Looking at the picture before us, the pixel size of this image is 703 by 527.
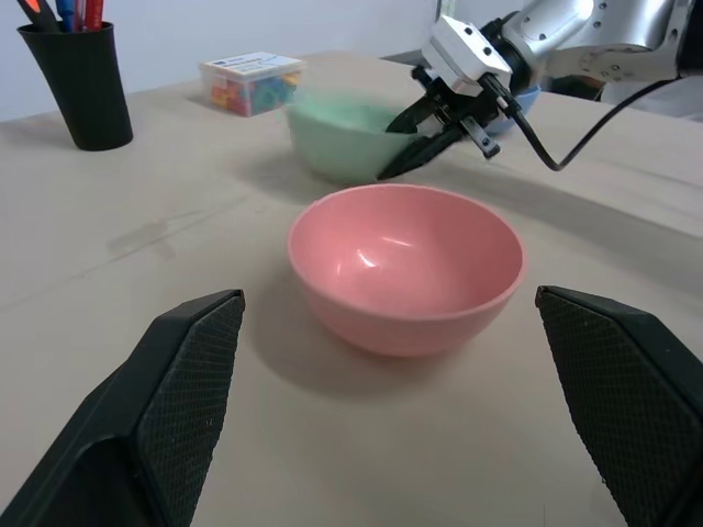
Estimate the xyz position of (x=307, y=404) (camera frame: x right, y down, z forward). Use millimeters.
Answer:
(-22, 70, 218)

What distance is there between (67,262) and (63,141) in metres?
0.275

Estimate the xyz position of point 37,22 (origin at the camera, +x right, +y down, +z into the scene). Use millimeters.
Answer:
(-311, -243, 424)

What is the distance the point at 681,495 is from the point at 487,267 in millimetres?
206

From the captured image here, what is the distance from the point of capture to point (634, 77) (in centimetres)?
32.3

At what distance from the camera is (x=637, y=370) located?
6.7 centimetres

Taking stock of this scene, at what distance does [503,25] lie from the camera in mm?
329

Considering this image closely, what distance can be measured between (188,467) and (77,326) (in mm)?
238

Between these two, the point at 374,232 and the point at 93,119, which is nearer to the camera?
the point at 374,232

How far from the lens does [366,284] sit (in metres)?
0.288

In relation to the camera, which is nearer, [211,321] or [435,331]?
[211,321]

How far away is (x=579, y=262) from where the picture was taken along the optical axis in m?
0.318

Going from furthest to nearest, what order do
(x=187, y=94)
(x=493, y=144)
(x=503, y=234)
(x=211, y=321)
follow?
(x=187, y=94) → (x=493, y=144) → (x=503, y=234) → (x=211, y=321)

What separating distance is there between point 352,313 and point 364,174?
214 mm

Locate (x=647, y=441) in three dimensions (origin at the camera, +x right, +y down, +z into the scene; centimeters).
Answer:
(4.5, 2.7, 6.5)

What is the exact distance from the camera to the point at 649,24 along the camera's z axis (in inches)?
11.49

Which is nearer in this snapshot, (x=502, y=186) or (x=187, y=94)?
(x=502, y=186)

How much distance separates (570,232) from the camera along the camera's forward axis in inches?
13.83

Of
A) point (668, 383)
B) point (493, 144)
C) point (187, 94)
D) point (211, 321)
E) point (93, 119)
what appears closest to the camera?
point (668, 383)

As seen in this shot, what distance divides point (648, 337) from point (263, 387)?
189 mm

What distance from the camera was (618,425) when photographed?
72 millimetres

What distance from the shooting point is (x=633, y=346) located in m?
0.069

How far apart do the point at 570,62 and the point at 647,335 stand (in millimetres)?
330
